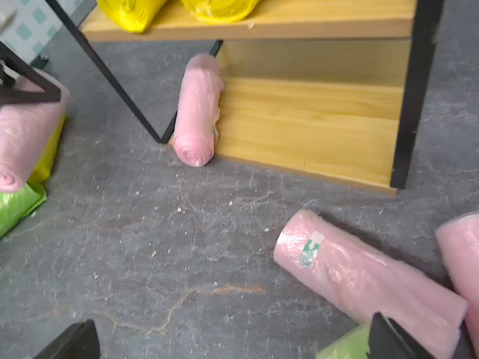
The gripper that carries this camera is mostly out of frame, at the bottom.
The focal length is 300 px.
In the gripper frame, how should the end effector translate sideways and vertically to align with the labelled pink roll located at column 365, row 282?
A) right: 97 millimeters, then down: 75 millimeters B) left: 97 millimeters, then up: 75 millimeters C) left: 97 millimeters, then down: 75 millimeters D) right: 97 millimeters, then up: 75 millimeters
A
